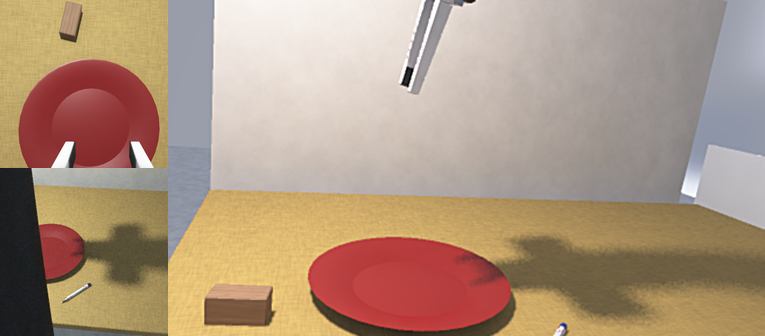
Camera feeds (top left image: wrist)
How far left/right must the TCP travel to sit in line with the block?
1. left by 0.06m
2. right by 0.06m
1.
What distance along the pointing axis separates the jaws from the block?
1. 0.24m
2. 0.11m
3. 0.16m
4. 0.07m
1.
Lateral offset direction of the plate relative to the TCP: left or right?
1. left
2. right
1.
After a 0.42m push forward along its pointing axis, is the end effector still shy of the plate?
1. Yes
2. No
2.
